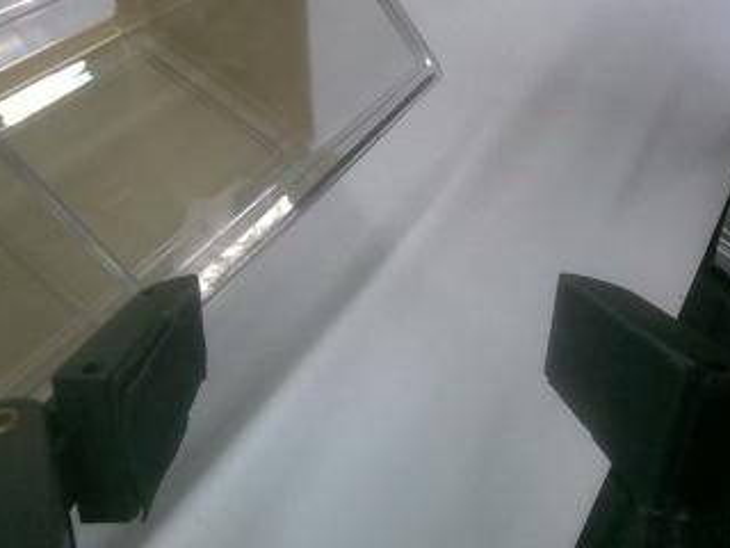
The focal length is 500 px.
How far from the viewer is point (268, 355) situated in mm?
197

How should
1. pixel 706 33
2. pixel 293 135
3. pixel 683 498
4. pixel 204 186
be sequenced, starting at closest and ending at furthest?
pixel 683 498 → pixel 204 186 → pixel 293 135 → pixel 706 33

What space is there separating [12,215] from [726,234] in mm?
1549

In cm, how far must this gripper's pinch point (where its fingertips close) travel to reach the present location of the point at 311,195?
4.7

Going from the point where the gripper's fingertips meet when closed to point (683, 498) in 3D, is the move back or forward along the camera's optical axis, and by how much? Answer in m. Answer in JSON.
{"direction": "back", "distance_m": 0.050}

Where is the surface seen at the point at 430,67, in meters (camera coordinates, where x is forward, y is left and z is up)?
(0.179, -0.023, 0.074)

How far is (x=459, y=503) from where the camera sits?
0.626 ft

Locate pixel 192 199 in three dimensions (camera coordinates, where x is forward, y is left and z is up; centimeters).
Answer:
(22.0, 7.8, 3.4)

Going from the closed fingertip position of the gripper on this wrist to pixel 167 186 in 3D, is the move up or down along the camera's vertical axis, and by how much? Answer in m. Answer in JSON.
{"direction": "up", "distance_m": 0.048}

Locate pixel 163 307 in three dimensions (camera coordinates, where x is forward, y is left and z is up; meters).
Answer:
(0.084, 0.035, -0.006)

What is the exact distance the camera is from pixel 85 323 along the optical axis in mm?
183

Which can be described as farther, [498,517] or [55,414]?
[498,517]

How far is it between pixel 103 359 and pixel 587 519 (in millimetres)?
202

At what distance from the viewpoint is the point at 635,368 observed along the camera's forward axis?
0.219 feet

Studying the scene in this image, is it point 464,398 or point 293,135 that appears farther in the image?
point 293,135

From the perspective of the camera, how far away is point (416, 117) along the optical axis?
282 millimetres

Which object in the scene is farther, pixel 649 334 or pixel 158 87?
pixel 158 87

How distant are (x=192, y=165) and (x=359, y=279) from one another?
0.312ft

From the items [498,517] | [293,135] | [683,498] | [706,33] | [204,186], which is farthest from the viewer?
[706,33]

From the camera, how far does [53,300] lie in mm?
184

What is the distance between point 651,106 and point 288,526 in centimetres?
34.1

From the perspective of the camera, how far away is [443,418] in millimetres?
205

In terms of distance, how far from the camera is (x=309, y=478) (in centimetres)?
18.1

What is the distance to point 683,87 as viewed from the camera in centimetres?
36.3

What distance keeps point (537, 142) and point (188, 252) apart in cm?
20.9

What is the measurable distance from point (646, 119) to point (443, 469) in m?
0.271

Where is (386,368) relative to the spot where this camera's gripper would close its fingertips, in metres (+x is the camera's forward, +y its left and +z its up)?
(0.094, -0.007, -0.032)
